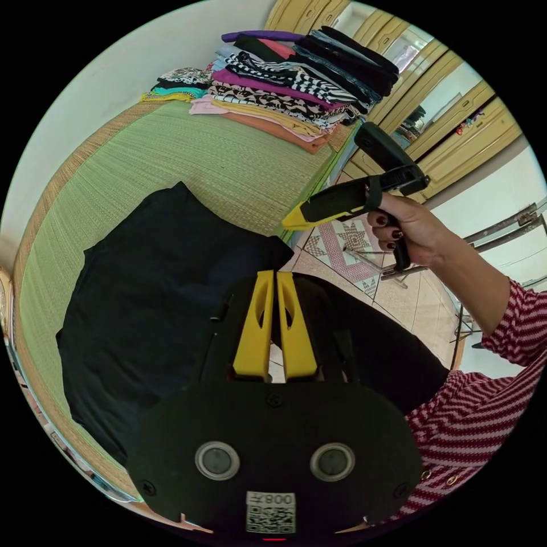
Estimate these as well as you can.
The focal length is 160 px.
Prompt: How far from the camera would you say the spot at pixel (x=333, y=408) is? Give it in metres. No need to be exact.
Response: about 0.04 m

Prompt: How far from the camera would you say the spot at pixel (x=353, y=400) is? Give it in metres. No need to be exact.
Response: about 0.04 m

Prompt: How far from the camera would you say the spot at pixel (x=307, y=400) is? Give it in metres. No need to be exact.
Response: about 0.05 m

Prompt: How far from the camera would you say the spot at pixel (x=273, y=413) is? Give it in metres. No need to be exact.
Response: about 0.04 m

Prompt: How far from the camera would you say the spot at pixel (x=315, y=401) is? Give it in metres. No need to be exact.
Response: about 0.05 m

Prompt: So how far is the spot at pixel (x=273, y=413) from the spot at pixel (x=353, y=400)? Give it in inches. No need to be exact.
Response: about 1 in

